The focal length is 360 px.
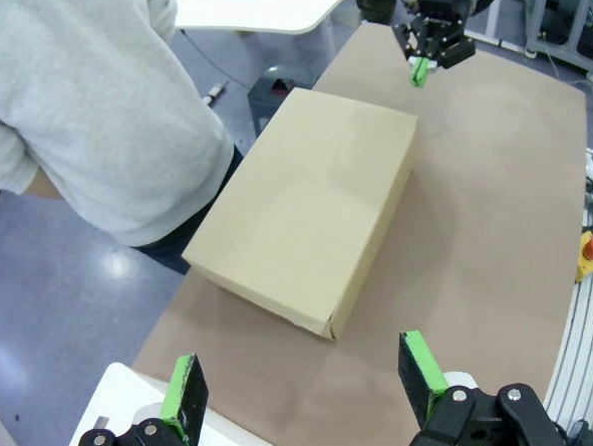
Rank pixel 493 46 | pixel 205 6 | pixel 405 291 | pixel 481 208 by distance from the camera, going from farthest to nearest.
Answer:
1. pixel 493 46
2. pixel 205 6
3. pixel 481 208
4. pixel 405 291

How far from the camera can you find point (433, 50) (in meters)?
0.45

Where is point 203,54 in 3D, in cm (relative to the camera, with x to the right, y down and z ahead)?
(-67.7, -123.0, 241.1)

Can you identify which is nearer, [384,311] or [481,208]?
[384,311]

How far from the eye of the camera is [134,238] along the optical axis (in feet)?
2.15

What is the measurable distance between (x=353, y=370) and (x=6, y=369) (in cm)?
227.6

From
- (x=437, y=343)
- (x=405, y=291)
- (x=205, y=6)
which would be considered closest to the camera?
(x=437, y=343)

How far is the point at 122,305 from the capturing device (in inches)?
65.55

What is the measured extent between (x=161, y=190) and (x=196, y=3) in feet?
2.81

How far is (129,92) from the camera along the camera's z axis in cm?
46.7

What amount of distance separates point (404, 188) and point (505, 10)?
2695 mm

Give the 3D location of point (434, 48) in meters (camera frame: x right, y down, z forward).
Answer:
(0.193, -0.244, 0.444)

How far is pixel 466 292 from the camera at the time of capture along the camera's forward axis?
496mm

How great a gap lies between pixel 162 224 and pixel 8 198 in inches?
103.50

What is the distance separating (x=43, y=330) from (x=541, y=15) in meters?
3.54

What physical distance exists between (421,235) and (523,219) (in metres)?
0.19

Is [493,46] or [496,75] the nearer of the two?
[496,75]

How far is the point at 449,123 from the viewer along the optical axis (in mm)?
649

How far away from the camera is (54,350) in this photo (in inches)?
63.26

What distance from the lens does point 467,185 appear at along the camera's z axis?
0.58 metres

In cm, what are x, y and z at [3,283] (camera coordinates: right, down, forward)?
(-201.2, 40.0, 190.0)

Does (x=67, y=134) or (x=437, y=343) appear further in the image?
(x=437, y=343)

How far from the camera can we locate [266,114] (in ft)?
4.94
